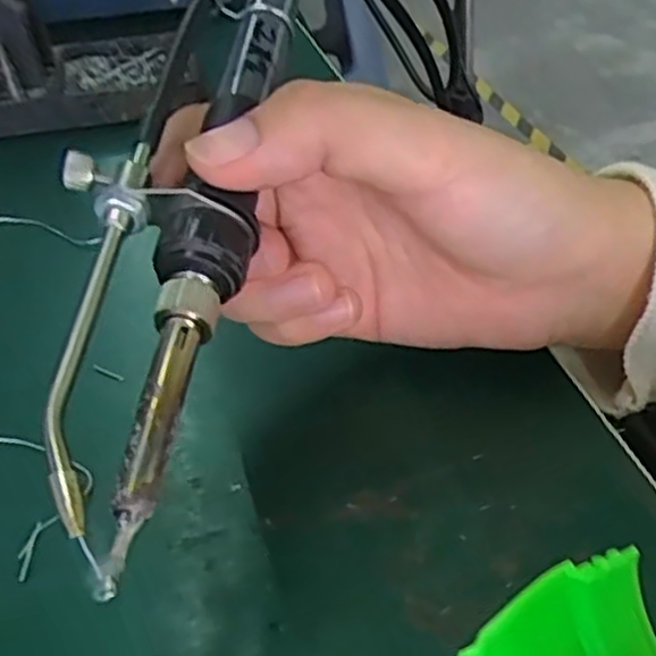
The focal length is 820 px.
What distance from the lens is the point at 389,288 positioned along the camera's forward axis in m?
0.236

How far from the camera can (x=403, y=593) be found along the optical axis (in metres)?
0.185

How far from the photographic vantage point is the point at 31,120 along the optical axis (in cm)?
40.0

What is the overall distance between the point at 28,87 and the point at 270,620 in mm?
307

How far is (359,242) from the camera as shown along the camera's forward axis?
233 mm

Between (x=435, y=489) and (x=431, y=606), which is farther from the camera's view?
(x=435, y=489)

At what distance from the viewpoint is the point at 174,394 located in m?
0.160

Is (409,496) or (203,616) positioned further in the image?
(409,496)

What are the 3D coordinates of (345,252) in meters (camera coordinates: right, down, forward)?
(0.005, -0.021, 0.234)

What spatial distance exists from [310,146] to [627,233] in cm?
9.0

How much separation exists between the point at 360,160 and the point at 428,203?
20 millimetres

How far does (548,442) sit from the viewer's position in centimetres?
21.6

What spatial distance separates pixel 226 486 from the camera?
0.710 feet

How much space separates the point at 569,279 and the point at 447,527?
2.83 inches

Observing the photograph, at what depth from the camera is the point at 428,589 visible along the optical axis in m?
0.184

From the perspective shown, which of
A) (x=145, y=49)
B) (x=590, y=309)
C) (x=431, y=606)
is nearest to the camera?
(x=431, y=606)

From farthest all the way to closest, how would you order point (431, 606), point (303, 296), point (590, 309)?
point (590, 309), point (303, 296), point (431, 606)

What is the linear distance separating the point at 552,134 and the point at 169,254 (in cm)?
192.1

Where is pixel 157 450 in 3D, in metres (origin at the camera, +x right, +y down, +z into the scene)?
(-0.031, 0.023, 0.152)

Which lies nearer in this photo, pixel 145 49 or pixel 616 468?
pixel 616 468

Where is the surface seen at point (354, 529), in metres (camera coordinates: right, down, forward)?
(0.007, 0.050, 0.200)

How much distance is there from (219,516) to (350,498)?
33mm

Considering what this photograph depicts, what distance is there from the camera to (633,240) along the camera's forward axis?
0.216m
